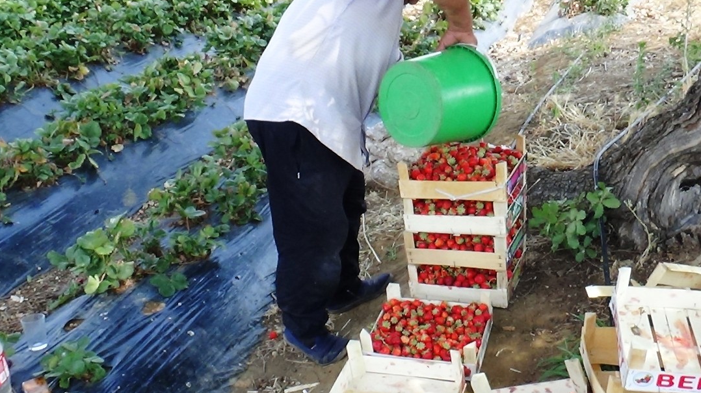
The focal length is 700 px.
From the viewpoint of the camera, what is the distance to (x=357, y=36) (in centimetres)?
294

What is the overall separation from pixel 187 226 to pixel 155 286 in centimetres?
66

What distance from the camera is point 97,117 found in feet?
17.1

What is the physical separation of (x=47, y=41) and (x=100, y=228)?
2.43 m

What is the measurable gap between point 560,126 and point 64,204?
3406 millimetres

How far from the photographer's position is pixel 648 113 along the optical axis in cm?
440

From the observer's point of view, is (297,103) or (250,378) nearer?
(297,103)

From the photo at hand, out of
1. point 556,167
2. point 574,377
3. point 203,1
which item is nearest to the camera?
point 574,377

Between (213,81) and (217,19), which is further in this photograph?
(217,19)

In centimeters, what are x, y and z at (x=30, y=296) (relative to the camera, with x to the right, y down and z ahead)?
(-177, 56, 403)

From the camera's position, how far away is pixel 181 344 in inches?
141

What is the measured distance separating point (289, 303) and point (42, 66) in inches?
138

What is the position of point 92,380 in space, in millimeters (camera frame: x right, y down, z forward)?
(-1158, 834, 3255)

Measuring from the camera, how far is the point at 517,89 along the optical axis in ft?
20.2

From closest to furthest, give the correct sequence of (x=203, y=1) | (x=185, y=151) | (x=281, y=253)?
(x=281, y=253) < (x=185, y=151) < (x=203, y=1)

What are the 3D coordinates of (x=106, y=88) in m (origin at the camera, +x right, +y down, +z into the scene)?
(-1.88, -0.84, 5.62)

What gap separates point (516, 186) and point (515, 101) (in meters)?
2.59

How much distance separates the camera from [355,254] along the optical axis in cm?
380

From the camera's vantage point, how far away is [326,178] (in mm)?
3051

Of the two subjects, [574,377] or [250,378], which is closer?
[574,377]

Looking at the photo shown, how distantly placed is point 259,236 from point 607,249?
208 cm

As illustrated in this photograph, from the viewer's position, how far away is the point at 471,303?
11.3 ft

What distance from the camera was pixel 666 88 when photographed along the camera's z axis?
4.93 metres
